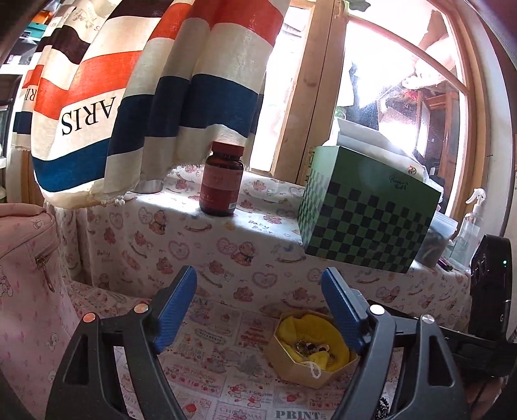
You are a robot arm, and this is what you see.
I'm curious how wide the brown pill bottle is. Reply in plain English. It measures about 0.054 meters.
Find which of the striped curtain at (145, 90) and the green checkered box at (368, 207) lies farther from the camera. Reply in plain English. The green checkered box is further.
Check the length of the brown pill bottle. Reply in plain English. About 0.101 meters.
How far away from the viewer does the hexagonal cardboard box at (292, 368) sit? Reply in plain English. It's roughly 0.173 meters from the lens.
